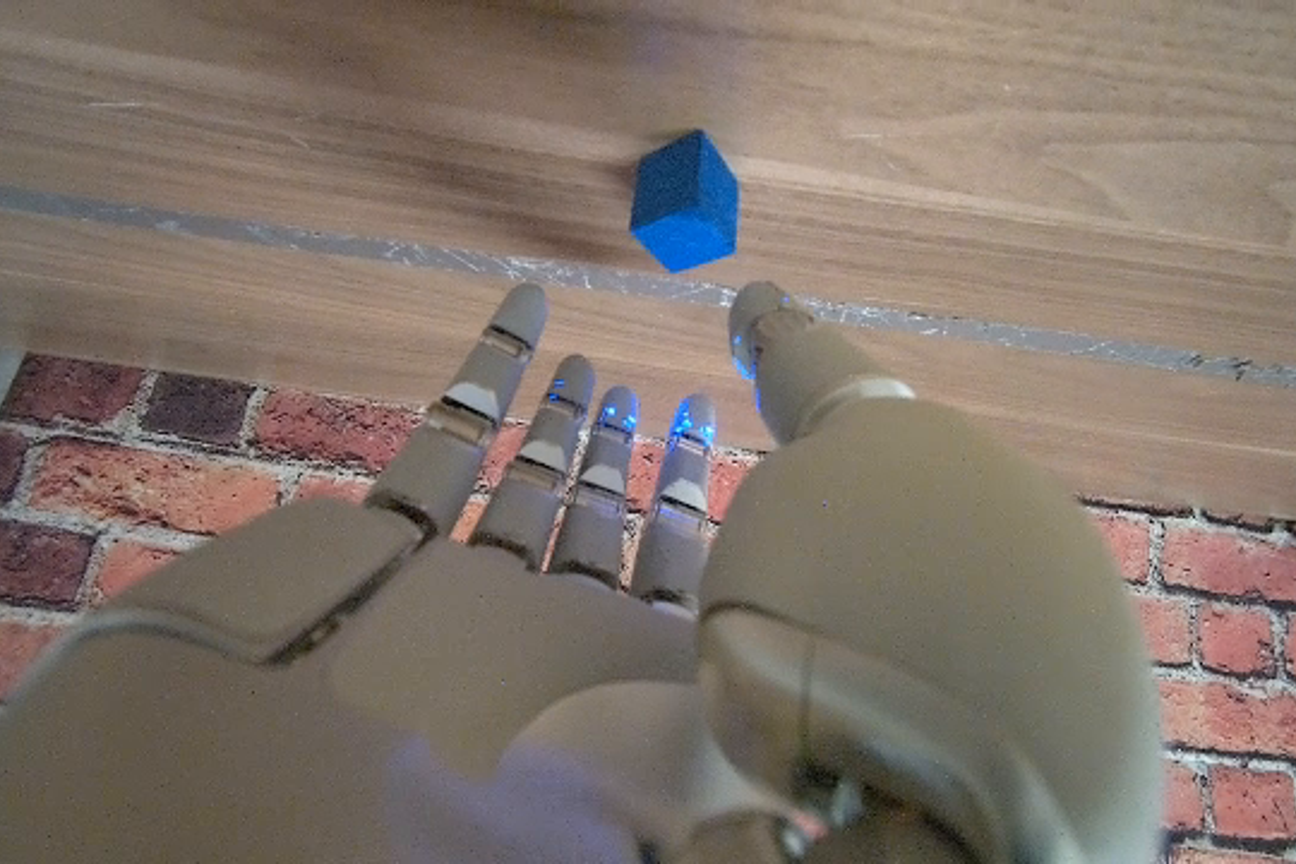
how wide the blue block is in centimeters? -> 3.8
Can the hand, opened 2 centimetres, get around the can? Write 1 for yes and 0 for no. -> Not in the image.
